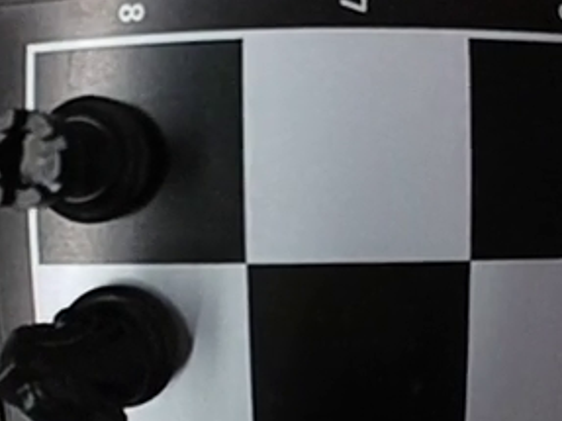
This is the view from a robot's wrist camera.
point [523, 183] depth value (inches) = 3.5
point [443, 369] depth value (inches) = 3.6
point [275, 61] depth value (inches) = 3.6
point [429, 333] depth value (inches) = 3.6
